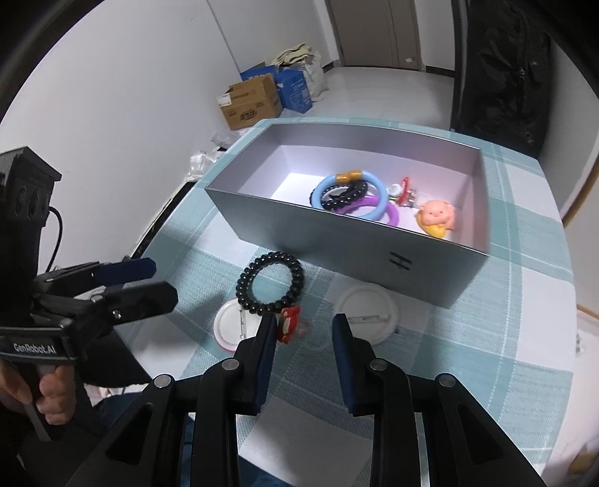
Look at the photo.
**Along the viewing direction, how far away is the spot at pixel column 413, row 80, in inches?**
I'd say 52.0 inches.

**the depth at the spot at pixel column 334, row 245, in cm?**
Its depth is about 13.4 centimeters.

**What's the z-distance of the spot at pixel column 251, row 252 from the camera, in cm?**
Maybe 19.2 centimeters.

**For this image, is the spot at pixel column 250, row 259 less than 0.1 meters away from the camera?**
No.

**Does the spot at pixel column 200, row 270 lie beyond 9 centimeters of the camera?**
Yes.

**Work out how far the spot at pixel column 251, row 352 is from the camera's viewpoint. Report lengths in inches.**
Maybe 3.4 inches.

